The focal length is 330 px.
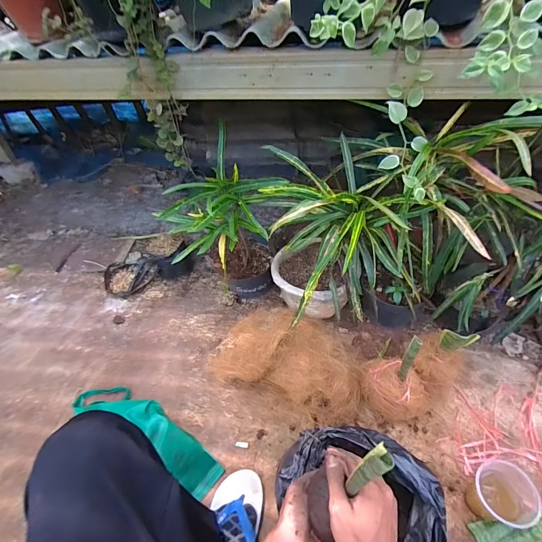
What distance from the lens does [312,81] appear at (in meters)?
0.606

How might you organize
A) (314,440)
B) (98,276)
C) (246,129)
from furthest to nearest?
(246,129)
(98,276)
(314,440)

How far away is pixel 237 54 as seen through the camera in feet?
1.994

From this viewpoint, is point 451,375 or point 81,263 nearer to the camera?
point 451,375

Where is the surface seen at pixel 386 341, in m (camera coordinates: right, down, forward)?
(0.291, 0.178, 0.827)

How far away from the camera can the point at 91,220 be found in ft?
4.172

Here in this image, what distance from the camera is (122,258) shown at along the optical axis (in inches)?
43.16

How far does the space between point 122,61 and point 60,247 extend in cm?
78.6

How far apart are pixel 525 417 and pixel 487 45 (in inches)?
28.10

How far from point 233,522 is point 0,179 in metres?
1.816

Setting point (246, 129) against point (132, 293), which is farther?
point (246, 129)

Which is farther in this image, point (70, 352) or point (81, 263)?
point (81, 263)

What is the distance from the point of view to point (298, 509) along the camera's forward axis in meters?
0.423

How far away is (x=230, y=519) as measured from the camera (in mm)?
598

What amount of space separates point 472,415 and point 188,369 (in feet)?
2.201

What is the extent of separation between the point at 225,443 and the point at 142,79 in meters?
0.774

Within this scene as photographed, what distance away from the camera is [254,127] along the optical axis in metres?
1.256

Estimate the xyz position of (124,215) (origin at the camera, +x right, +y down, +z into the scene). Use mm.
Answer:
(-571, -217, 1282)

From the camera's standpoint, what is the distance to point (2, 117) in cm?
167.1

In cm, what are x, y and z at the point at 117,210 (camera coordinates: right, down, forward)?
(-60.9, -23.9, 130.0)

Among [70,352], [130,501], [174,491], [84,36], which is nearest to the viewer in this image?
[130,501]

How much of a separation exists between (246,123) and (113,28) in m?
0.681

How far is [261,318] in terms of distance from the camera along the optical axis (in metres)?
0.819
